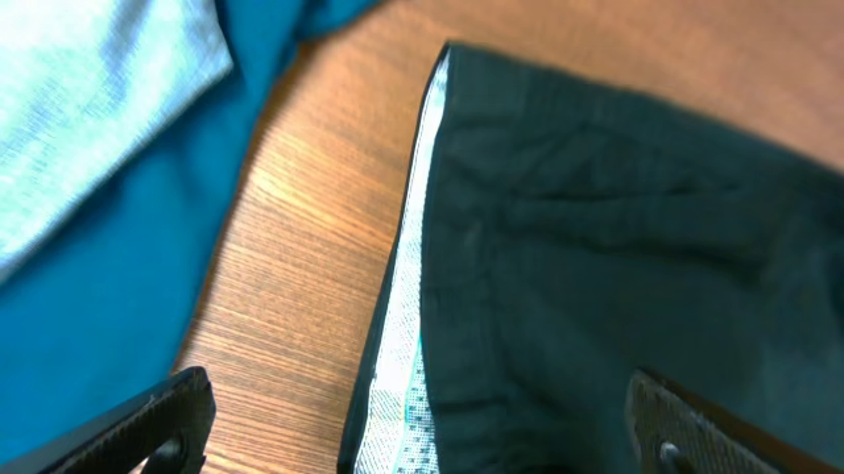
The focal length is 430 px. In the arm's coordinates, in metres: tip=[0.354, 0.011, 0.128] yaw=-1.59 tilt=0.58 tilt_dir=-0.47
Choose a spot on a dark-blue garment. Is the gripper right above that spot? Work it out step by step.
Dark-blue garment: pixel (98, 302)
Spot straight below the gripper: (349, 315)
Error right in the image ≈ -0.113 m
Error up in the image ≈ 0.010 m
Image right, in the arm's axes = (cos(yaw), sin(yaw)) = (cos(-1.59), sin(-1.59)) = (-0.019, -1.000)
Image up, in the arm's axes = (-sin(yaw), cos(yaw)) = (1.000, -0.019)
Move = error right × image right + error up × image up = -0.113 × (-0.019, -1.000) + 0.010 × (1.000, -0.019) = (0.012, 0.113) m
Goal = tip + move = (0.354, 0.011) + (0.012, 0.113) = (0.366, 0.124) m
Distance to move = √(0.012² + 0.113²) = 0.114 m
Lined up (within 0.02 m)? 0.114 ≥ 0.02, so no
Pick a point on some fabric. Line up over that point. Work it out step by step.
Fabric: pixel (110, 61)
Spot straight below the gripper: (349, 315)
Error right in the image ≈ -0.099 m
Error up in the image ≈ 0.105 m
Image right, in the arm's axes = (cos(yaw), sin(yaw)) = (cos(-1.59), sin(-1.59)) = (-0.019, -1.000)
Image up, in the arm's axes = (-sin(yaw), cos(yaw)) = (1.000, -0.019)
Move = error right × image right + error up × image up = -0.099 × (-0.019, -1.000) + 0.105 × (1.000, -0.019) = (0.107, 0.097) m
Goal = tip + move = (0.354, 0.011) + (0.107, 0.097) = (0.461, 0.108) m
Distance to move = √(0.107² + 0.097²) = 0.144 m
Lined up before moving (within 0.02 m)? 0.144 ≥ 0.02, so no
